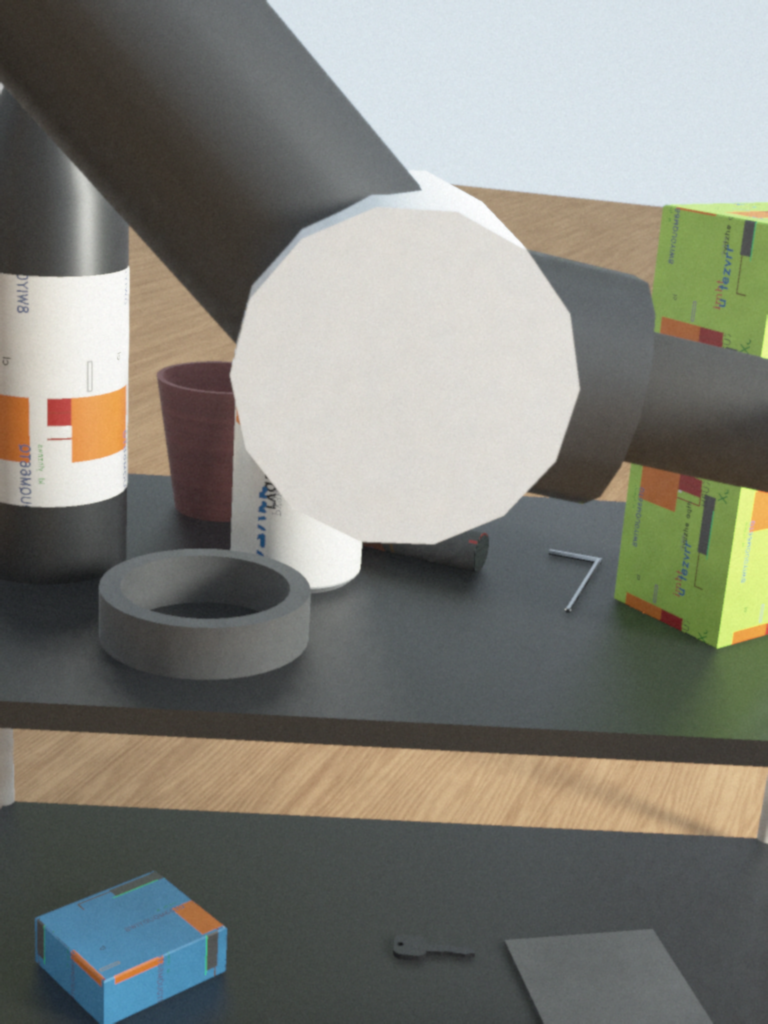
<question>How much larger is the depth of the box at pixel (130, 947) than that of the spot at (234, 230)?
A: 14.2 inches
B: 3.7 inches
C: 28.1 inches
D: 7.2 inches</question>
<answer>A</answer>
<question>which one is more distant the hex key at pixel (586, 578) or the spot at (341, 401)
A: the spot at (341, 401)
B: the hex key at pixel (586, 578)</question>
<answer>B</answer>
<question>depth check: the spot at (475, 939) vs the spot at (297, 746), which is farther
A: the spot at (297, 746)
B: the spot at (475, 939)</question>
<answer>A</answer>
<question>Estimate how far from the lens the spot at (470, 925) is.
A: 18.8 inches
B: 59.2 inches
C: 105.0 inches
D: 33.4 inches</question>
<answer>D</answer>
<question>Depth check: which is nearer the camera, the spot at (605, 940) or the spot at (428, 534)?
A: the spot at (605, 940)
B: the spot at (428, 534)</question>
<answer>B</answer>
